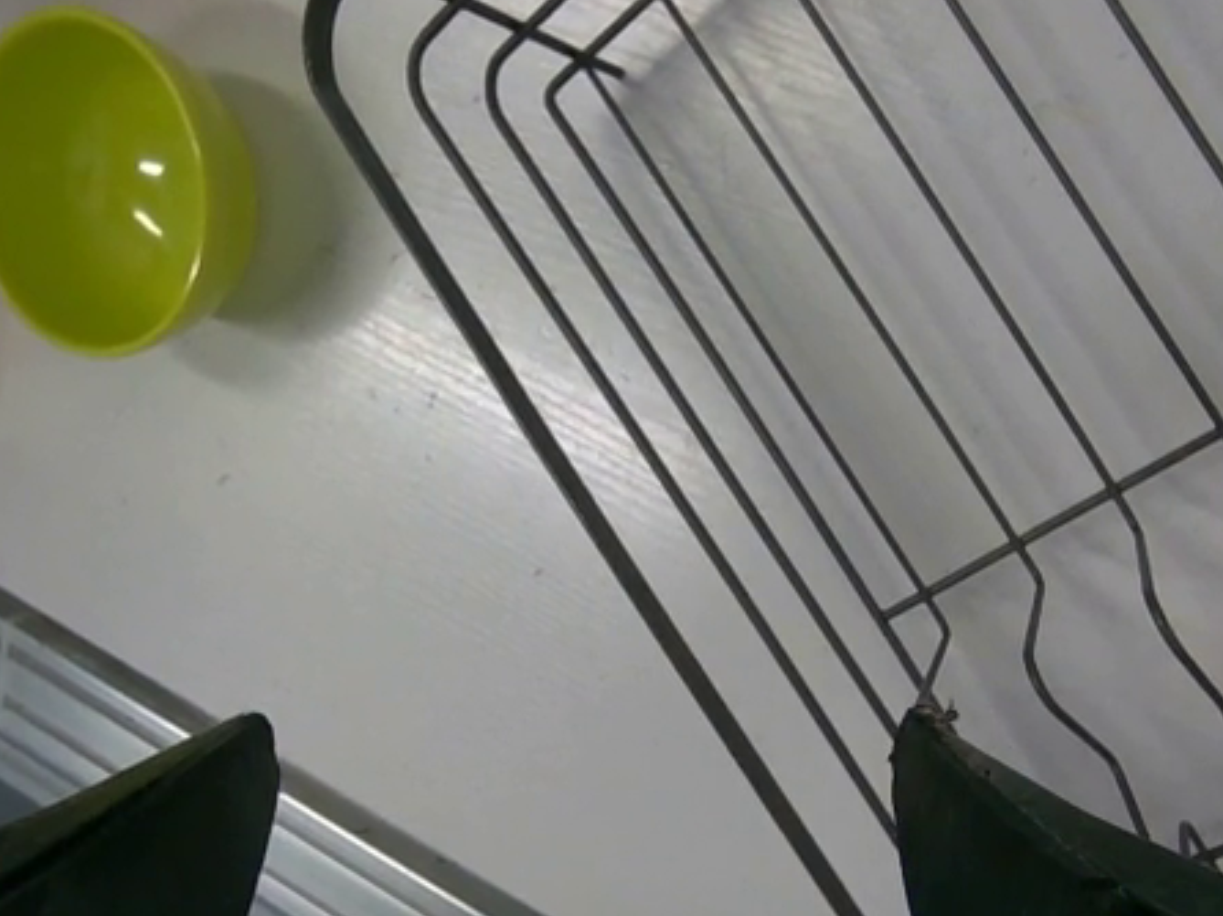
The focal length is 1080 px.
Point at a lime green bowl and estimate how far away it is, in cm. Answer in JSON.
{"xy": [105, 160], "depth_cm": 39.4}
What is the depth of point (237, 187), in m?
0.36
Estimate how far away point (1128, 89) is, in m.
0.29
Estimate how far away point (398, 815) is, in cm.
45.9
